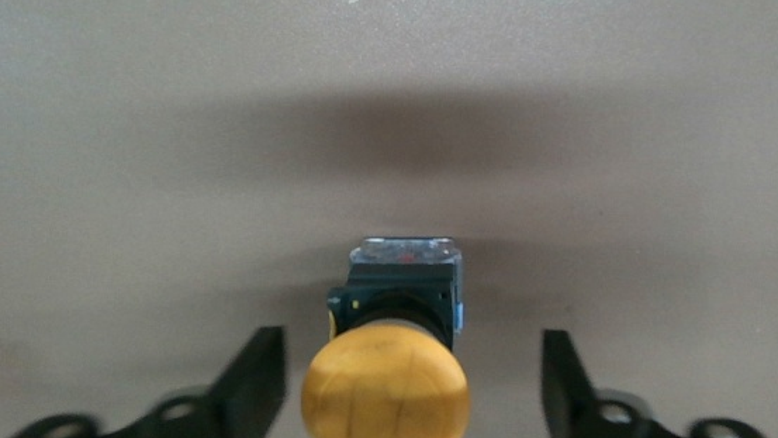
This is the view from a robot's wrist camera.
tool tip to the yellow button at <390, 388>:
1.7 inches
